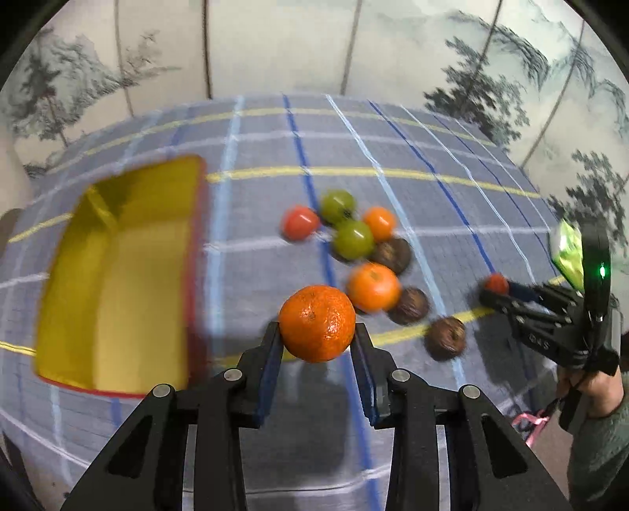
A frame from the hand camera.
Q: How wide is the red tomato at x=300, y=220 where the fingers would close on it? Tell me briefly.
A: I'd put it at 35mm.
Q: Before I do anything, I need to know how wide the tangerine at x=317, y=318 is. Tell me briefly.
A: Looks like 36mm.
